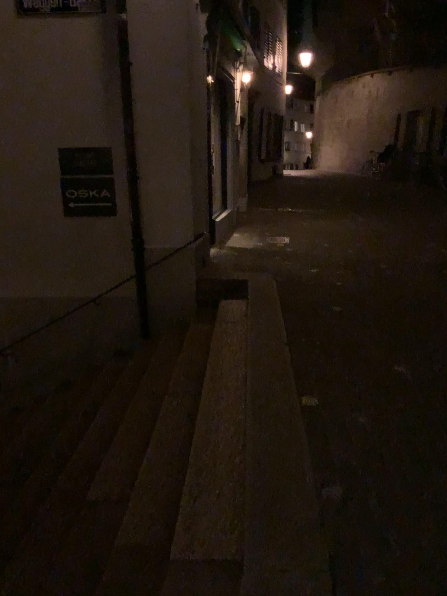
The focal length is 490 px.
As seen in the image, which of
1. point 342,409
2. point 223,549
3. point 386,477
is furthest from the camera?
point 342,409

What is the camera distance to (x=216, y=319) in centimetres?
491

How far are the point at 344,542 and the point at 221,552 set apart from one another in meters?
0.49

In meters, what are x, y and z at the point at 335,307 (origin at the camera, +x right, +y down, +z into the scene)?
(1.00, 0.14, 4.36)

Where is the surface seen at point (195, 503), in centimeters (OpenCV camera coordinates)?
(-12, 95, 221)

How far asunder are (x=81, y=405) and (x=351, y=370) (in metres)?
2.65

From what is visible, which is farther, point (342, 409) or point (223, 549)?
point (342, 409)

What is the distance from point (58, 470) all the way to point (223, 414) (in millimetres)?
1413

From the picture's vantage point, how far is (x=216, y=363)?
3.77 meters

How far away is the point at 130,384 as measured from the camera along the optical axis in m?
4.36

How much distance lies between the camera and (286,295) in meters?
4.70

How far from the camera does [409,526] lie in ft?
6.01

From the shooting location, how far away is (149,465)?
2807 millimetres

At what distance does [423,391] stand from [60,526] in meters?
2.20

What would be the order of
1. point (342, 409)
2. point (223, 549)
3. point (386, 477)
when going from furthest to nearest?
point (342, 409) → point (386, 477) → point (223, 549)

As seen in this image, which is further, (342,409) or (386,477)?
(342,409)

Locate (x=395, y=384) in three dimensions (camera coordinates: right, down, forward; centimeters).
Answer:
(105, 56, 297)

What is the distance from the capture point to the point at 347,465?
218 centimetres

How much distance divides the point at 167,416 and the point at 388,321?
2.00 m

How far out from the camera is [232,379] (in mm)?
3359

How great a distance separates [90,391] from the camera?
4.82 m

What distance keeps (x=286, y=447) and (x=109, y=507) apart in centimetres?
108
